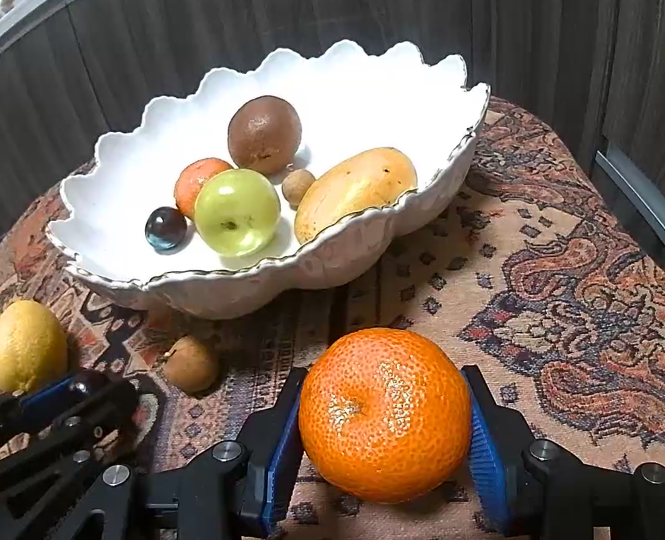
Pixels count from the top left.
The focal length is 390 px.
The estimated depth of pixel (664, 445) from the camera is 0.10 m.
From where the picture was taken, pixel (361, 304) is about 0.19 m away.
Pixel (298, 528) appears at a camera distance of 0.12 m.
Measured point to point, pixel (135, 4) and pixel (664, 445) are 0.91 m apart.
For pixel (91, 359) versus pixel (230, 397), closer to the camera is pixel (230, 397).
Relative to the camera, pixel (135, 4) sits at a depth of 0.56 m.
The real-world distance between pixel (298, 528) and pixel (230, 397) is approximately 0.07 m.
